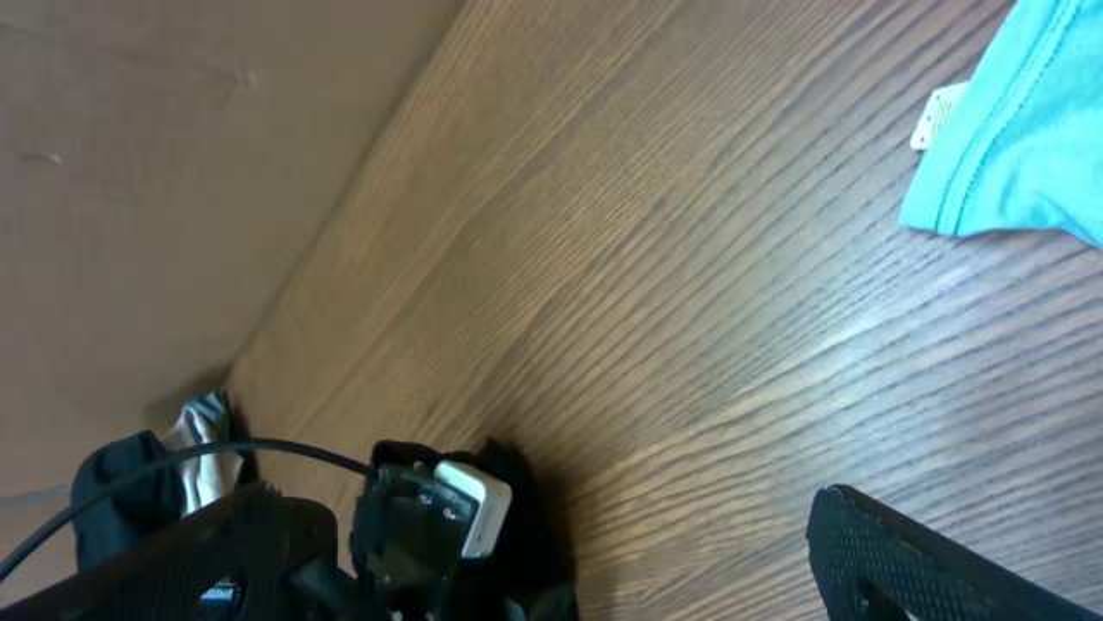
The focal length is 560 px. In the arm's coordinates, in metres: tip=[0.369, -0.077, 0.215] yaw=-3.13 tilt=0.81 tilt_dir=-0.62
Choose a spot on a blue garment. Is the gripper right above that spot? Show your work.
Blue garment: at (1009, 175)
Spot straight below the gripper: (851, 388)
Offset right in the picture ≈ 0.059 m
Offset up in the picture ≈ 0.086 m
Picture right, in the arm's axes = (cos(yaw), sin(yaw)) = (cos(-3.13), sin(-3.13)) = (-1.000, -0.012)
Picture up, in the arm's axes = (-sin(yaw), cos(yaw)) = (0.012, -1.000)
Move = offset right × picture right + offset up × picture up = 0.059 × (-1.000, -0.012) + 0.086 × (0.012, -1.000) = (-0.058, -0.087) m
New position = tip + move = (0.369, -0.077) + (-0.058, -0.087) = (0.311, -0.164) m
Distance to move = √((-0.058)² + (-0.087)²) = 0.105 m
Lined up (within 0.02 m)? 0.105 ≥ 0.02, so no
